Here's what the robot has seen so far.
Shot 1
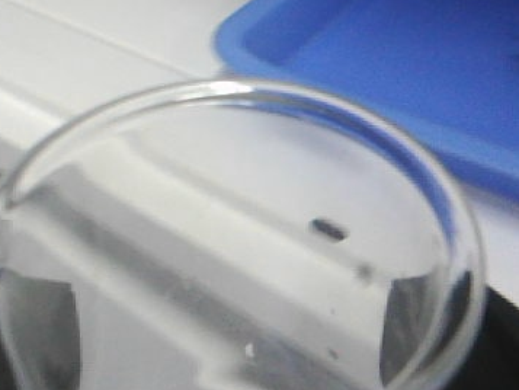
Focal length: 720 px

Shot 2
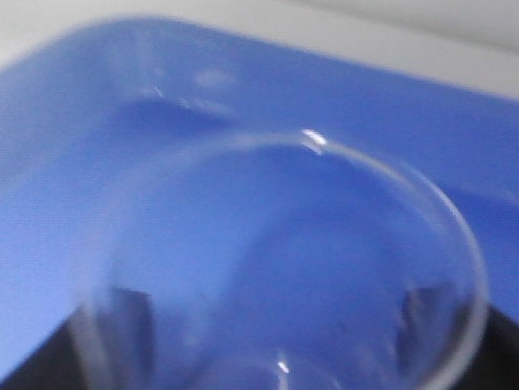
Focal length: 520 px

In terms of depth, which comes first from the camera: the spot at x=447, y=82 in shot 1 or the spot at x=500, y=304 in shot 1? spot at x=500, y=304 in shot 1
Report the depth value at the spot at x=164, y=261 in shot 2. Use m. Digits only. 0.175
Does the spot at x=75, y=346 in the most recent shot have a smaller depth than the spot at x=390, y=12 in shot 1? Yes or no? Yes
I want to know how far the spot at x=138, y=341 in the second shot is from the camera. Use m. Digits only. 0.098
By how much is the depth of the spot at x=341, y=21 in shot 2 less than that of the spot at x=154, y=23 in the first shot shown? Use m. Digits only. 0.083
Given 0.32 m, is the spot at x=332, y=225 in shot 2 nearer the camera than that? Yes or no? Yes
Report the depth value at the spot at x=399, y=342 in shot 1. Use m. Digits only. 0.100
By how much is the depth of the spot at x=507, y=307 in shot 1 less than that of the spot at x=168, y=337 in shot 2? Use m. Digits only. 0.055
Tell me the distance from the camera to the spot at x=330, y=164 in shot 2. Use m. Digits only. 0.212
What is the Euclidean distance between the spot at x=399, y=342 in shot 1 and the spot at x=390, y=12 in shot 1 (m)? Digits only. 0.346
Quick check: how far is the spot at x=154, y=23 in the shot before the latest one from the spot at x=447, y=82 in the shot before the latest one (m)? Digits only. 0.162
